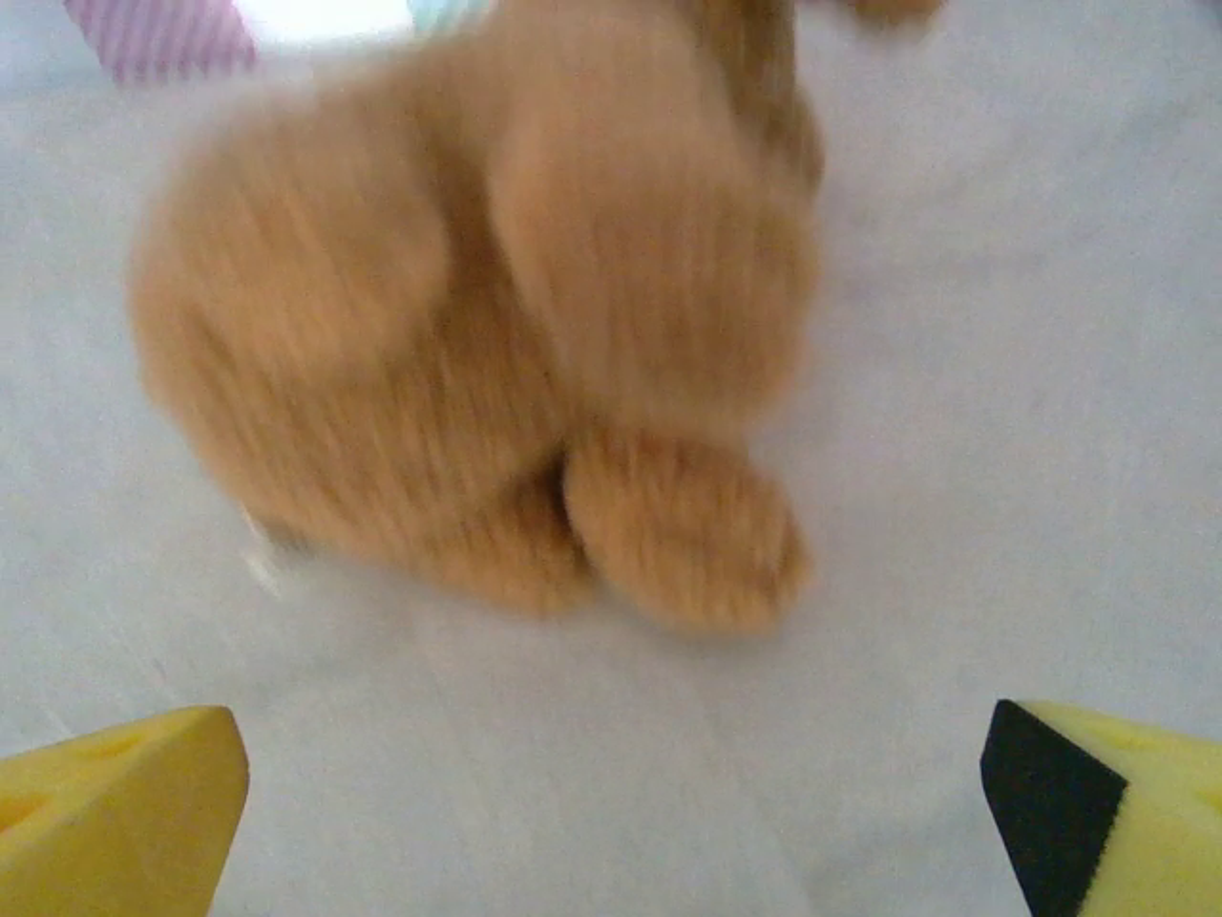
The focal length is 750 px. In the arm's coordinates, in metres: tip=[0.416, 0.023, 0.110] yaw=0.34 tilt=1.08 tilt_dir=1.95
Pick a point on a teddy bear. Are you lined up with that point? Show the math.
Teddy bear: pixel (489, 327)
Where the gripper would land, going straight down: (650, 858)
Offset right in the image: about -0.024 m
Offset up in the image: about 0.080 m
Image right, in the arm's axes = (cos(yaw), sin(yaw)) = (cos(0.34), sin(0.34)) = (0.943, 0.333)
Image up, in the arm's axes = (-sin(yaw), cos(yaw)) = (-0.333, 0.943)
Move = offset right * image right + offset up * image up = -0.024 * (0.943, 0.333) + 0.080 * (-0.333, 0.943) = (-0.049, 0.067) m
Target = tip + move = (0.416, 0.023) + (-0.049, 0.067) = (0.367, 0.090) m
Length of the move = sqrt((-0.049)^2 + 0.067^2) = 0.083 m
Lined up (within 0.02 m)? 0.083 >= 0.02, so no
